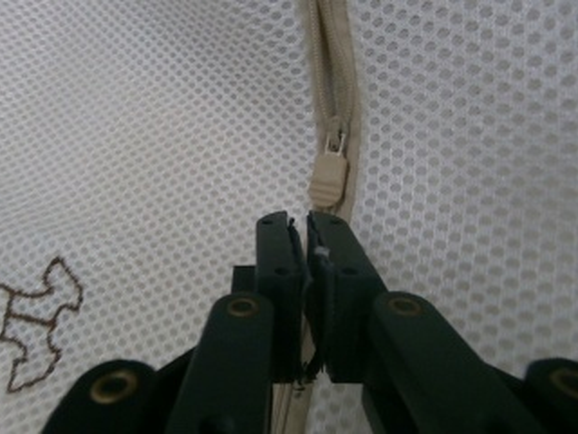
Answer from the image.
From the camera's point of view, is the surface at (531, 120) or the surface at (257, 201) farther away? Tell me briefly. The surface at (257, 201).
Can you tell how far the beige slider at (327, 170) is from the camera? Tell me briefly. I'd estimate 10.7 cm.
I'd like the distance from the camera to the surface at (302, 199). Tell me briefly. I'd say 10.9 cm.
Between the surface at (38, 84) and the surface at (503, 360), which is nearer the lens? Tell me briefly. The surface at (503, 360) is the nearer one.
